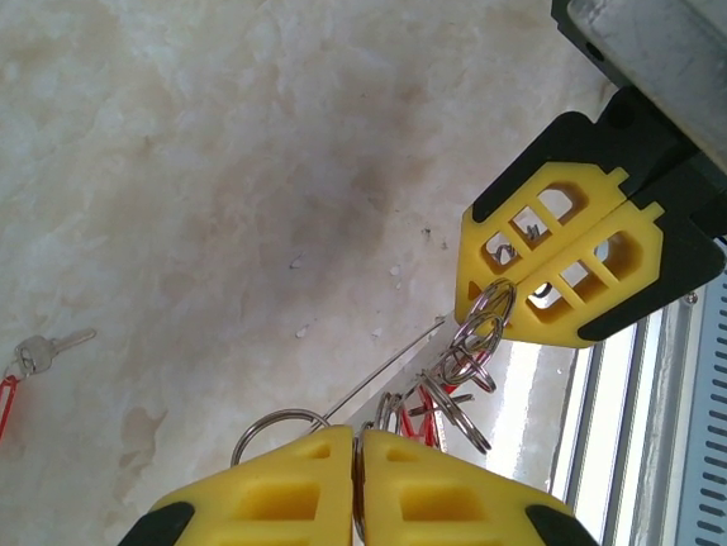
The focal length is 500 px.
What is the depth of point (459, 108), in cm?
41.2
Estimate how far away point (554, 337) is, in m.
0.144
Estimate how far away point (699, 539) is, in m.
0.335
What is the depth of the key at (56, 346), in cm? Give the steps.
True size ≈ 5.4 cm
Edge pixels: (17, 360), (95, 334)
Size in the image = √((95 - 17)² + (360 - 334)²) = 82 px
Distance = focal length · true size / size in the image = 500 · 5.4 / 82 = 32.9 cm
